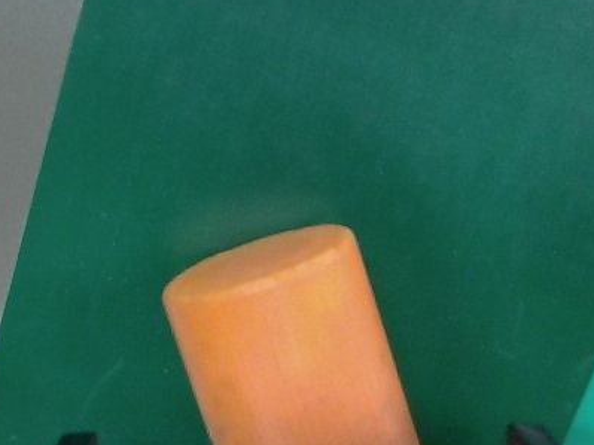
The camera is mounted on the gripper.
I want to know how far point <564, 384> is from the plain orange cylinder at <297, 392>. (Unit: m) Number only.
0.076
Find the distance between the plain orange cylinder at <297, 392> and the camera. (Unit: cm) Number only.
14.9
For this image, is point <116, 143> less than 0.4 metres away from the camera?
yes
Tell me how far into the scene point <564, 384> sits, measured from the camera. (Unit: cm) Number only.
18.3
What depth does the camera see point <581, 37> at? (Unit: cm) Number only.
16.7
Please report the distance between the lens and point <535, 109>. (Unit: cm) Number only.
17.0
